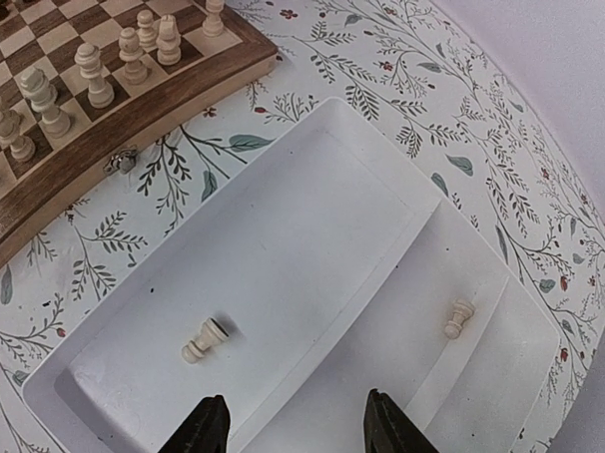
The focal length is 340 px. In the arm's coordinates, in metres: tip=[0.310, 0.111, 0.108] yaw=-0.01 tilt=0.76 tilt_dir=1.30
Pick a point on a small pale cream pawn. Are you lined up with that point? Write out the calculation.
Small pale cream pawn: pixel (5, 129)
Where the gripper would land if lowered vertically: (253, 375)
Error right in the image ≈ -0.151 m
Error up in the image ≈ 0.123 m
Image right, in the arm's axes = (cos(yaw), sin(yaw)) = (cos(-0.01), sin(-0.01)) = (1.000, -0.010)
Image up, in the arm's axes = (-sin(yaw), cos(yaw)) = (0.010, 1.000)
Move = error right · image right + error up · image up = -0.151 · (1.000, -0.010) + 0.123 · (0.010, 1.000) = (-0.150, 0.125) m
New position = tip + move = (0.310, 0.111) + (-0.150, 0.125) = (0.160, 0.236) m
Distance to move = √((-0.150)² + 0.125²) = 0.195 m
Lined up (within 0.02 m)? 0.195 ≥ 0.02, so no
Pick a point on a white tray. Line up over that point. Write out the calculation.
White tray: pixel (283, 258)
Where the gripper would land if lowered vertically: (253, 375)
Error right in the image ≈ 0.019 m
Error up in the image ≈ 0.071 m
Image right, in the arm's axes = (cos(yaw), sin(yaw)) = (cos(-0.01), sin(-0.01)) = (1.000, -0.010)
Image up, in the arm's axes = (-sin(yaw), cos(yaw)) = (0.010, 1.000)
Move = error right · image right + error up · image up = 0.019 · (1.000, -0.010) + 0.071 · (0.010, 1.000) = (0.020, 0.071) m
New position = tip + move = (0.310, 0.111) + (0.020, 0.071) = (0.330, 0.182) m
Distance to move = √(0.020² + 0.071²) = 0.074 m
Lined up already (within 0.02 m)? 0.074 ≥ 0.02, so no
